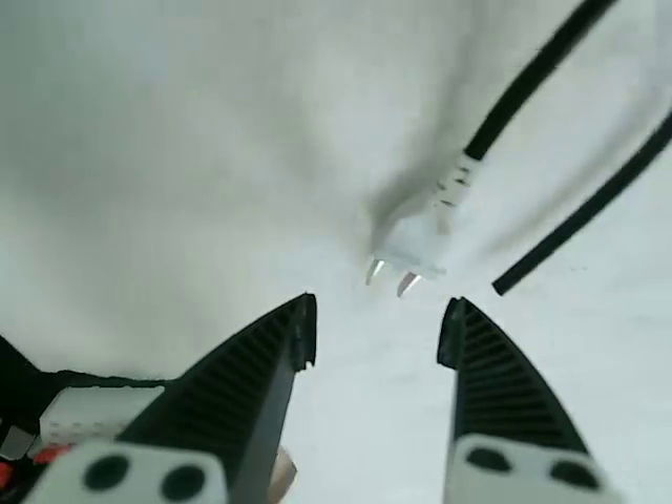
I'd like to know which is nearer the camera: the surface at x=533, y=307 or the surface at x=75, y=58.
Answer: the surface at x=75, y=58
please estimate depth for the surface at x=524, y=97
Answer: 0.119 m
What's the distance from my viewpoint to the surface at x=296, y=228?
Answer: 0.151 m
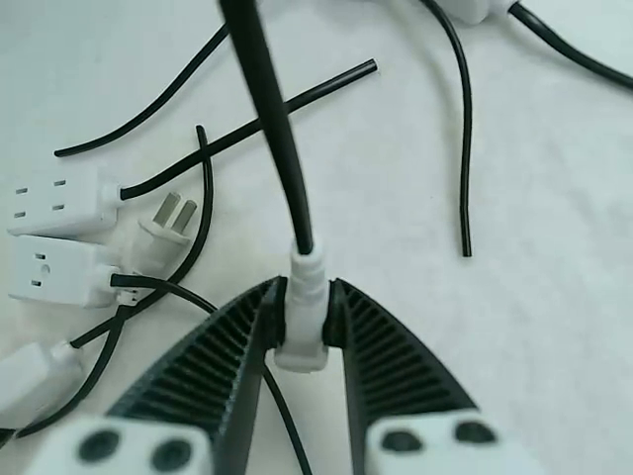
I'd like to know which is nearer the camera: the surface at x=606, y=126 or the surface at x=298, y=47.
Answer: the surface at x=606, y=126
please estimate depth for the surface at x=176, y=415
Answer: 0.082 m
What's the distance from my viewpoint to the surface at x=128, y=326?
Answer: 0.204 m
